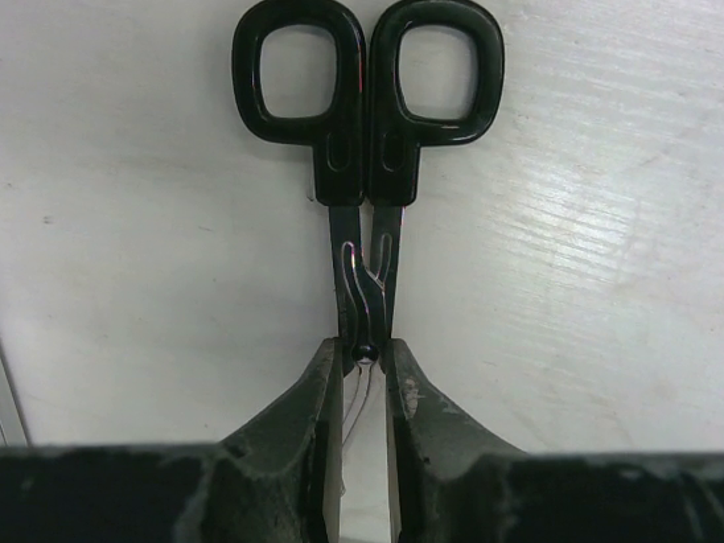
Q: If I'm looking through this camera, how far away is the spot at <365, 138>?
A: approximately 0.126 m
Q: Report the depth value at the black-handled scissors seen at <365, 138>.
A: approximately 0.126 m
Q: How far from the camera would you say the spot at <615, 60> is?
A: approximately 0.117 m
Q: Where along the depth axis is the spot at <212, 136>, counting from the camera?
A: approximately 0.137 m
Q: Quick check: how far is the spot at <200, 241> from the spot at <365, 138>?
A: approximately 0.057 m
Q: What's the camera's distance to the spot at <200, 241>?
A: approximately 0.149 m
